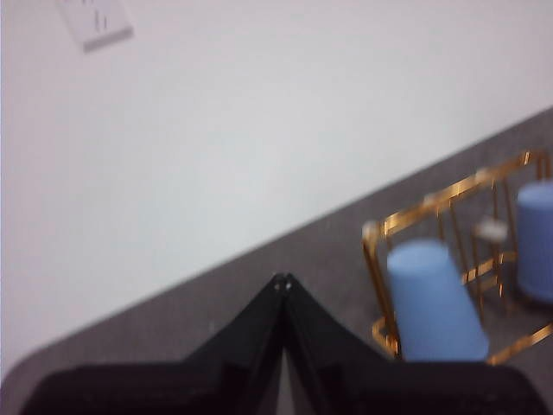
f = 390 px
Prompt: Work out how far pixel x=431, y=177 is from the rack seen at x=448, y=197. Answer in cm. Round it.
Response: 43 centimeters

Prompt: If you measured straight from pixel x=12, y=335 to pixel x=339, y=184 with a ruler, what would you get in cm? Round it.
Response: 68 centimeters

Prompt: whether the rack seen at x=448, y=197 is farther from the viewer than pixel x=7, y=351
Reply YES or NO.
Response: NO

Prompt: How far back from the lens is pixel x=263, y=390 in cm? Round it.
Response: 9 centimeters

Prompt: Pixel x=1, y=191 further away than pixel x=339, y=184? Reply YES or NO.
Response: NO

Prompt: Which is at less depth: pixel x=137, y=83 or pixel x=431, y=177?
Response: pixel x=137, y=83

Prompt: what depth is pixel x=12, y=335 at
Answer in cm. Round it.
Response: 70 centimeters

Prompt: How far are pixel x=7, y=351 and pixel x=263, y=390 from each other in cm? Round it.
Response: 81 centimeters

